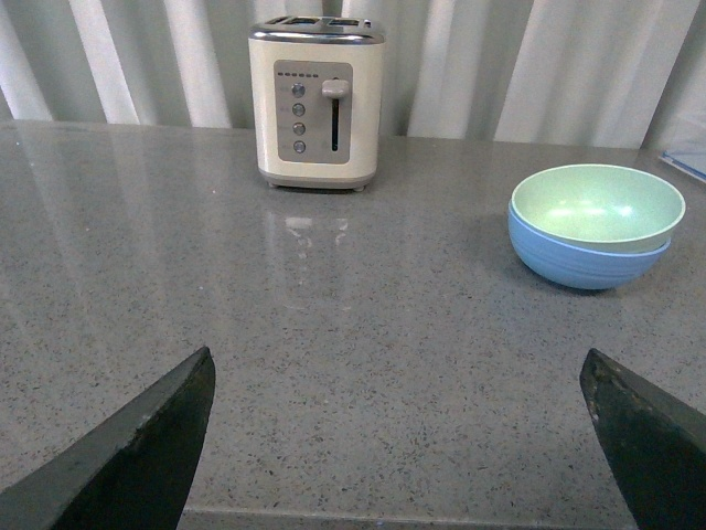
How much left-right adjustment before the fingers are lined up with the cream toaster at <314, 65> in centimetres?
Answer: left by 4.7
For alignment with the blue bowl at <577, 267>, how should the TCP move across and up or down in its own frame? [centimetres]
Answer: right by 17.0 / down by 10.2
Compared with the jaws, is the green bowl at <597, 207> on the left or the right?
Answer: right
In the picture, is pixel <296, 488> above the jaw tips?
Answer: no
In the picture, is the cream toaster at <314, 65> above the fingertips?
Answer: yes
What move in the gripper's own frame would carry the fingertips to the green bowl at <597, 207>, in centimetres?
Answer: right by 23.3 / down by 9.1 / forward by 32.7
